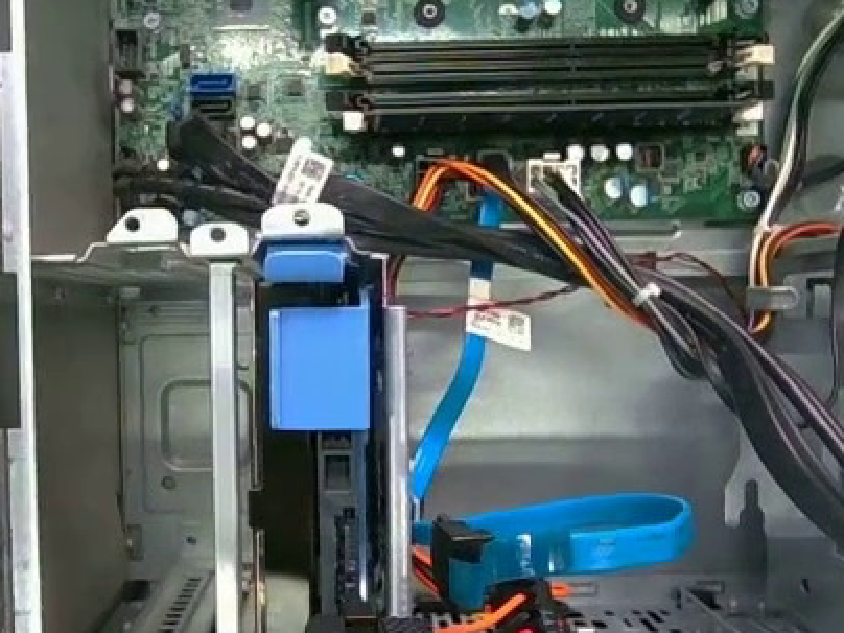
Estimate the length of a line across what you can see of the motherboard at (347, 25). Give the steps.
True size ≈ 24.5 cm
Edge pixels: (115, 25), (765, 25)
Size in the image = 765 − 115 = 650 px
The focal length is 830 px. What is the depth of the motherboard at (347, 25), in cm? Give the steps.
Depth = focal length × true size / size in the image = 830 × 24.5 / 650 = 31.3 cm
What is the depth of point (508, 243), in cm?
26.3
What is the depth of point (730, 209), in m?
0.312
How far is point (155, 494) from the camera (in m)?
0.334
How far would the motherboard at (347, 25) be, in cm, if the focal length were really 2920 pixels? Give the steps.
Depth = focal length × true size / size in the image = 2920 × 24.5 / 650 = 110.1 cm
